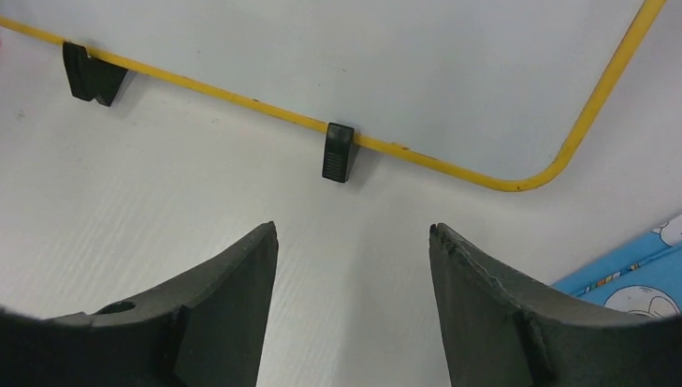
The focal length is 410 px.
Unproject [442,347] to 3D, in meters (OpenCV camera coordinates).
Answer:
(0.050, 0.075, 0.198)

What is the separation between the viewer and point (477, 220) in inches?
8.38

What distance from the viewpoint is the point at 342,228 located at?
0.219 m

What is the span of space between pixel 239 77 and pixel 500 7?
12.9 cm

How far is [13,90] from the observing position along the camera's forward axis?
26.6 cm

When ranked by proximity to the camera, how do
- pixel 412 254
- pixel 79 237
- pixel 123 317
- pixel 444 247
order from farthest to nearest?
pixel 79 237, pixel 412 254, pixel 444 247, pixel 123 317

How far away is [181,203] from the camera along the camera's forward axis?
23.2cm

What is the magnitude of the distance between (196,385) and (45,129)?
24.9cm

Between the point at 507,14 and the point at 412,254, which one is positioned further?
the point at 412,254

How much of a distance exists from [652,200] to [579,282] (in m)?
0.062

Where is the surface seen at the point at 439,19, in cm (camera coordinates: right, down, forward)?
(4.0, -7.0, 16.0)

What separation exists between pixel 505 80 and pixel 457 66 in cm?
2.0

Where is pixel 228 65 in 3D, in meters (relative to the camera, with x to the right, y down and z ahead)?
(-0.058, -0.066, 0.209)

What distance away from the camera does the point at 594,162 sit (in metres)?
0.215

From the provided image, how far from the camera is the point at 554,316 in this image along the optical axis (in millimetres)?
66

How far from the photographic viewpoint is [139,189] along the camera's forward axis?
237 millimetres

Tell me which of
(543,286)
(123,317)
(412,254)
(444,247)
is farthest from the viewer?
(412,254)

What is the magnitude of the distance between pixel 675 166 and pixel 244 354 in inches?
9.35

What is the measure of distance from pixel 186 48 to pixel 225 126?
4.9 cm

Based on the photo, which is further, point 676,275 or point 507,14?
point 676,275

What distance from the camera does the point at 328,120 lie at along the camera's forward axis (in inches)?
8.10

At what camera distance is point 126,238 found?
9.05 inches

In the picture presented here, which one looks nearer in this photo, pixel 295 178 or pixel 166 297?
pixel 166 297
